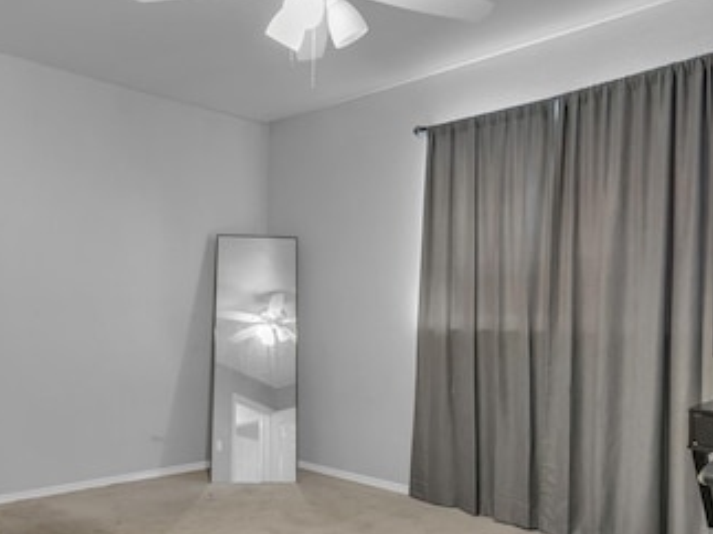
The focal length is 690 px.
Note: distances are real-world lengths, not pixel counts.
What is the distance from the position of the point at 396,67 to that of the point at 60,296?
224 centimetres

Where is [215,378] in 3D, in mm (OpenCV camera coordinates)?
(-898, 712, 4286)

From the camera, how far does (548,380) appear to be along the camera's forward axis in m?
3.31

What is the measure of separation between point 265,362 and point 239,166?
138 centimetres

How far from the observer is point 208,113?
15.1 feet

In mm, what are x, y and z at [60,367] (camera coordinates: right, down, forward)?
(-1665, 568, 3766)

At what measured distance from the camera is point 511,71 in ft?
12.1

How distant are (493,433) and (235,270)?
6.36 feet

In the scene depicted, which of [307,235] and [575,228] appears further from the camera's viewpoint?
[307,235]

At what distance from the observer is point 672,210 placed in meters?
3.00

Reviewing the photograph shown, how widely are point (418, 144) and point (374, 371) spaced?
136 centimetres

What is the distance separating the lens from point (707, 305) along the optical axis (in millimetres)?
2846

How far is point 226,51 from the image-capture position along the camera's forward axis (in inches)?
142

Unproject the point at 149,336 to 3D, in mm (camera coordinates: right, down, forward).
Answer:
(-1283, 435, 4180)

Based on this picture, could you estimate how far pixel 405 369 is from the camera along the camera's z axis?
4.01 metres

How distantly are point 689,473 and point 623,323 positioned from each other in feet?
2.22

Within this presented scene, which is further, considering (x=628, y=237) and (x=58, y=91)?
(x=58, y=91)

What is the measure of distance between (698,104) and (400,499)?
2398 mm

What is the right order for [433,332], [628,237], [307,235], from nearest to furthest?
[628,237], [433,332], [307,235]

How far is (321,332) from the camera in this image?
449cm

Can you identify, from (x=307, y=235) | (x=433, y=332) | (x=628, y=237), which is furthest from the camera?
(x=307, y=235)

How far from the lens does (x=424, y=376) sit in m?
3.82

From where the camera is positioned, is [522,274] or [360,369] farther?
[360,369]
